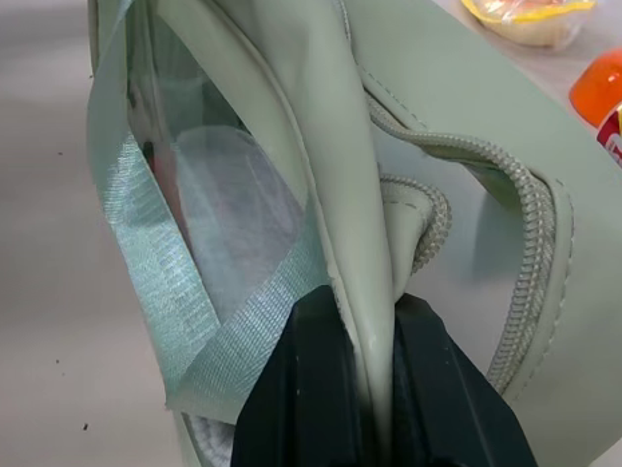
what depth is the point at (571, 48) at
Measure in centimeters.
The estimated depth of the point at (571, 48) from the camera is 51.3 centimeters.
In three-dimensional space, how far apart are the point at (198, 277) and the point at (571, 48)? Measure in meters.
Measured in 3D, the distance from the point at (198, 277) to the point at (571, 48) is 0.486 meters.
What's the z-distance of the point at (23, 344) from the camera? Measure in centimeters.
From the lens, the point at (23, 344) is about 23.1 centimeters away.
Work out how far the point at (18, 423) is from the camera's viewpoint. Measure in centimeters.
Looking through the camera, the point at (18, 423) is about 20.6 centimeters away.
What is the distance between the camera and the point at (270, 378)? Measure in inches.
The depth of the point at (270, 378) is 2.7 inches.
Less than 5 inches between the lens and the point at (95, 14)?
no
